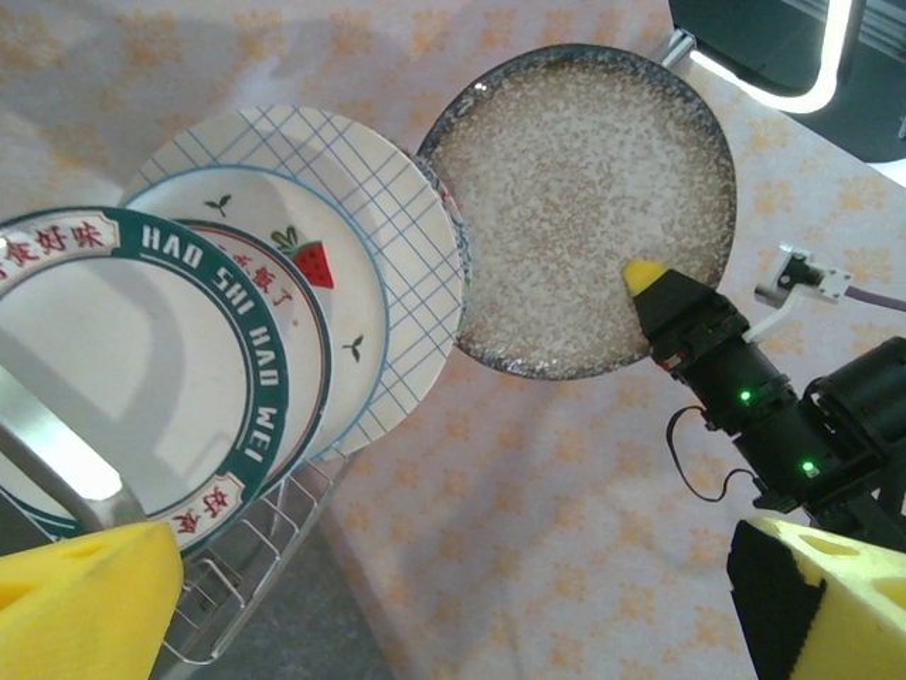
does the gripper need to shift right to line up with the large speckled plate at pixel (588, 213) yes
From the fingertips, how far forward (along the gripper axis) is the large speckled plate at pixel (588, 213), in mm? 400mm
